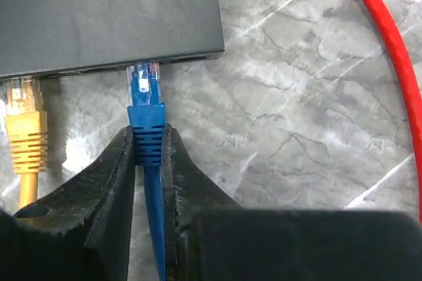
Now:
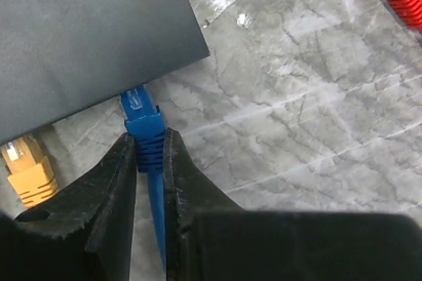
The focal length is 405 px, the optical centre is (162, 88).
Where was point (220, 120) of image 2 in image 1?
out of view
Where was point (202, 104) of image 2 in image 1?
out of view
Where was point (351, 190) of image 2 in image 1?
out of view
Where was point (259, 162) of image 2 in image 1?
out of view
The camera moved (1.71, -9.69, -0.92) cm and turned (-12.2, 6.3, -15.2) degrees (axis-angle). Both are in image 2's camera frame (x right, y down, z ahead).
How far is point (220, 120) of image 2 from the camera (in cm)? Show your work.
In image 1: out of view, so can't triangulate
Estimated depth: about 15.8 cm
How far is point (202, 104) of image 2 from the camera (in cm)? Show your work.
In image 1: out of view, so can't triangulate
Estimated depth: about 15.6 cm
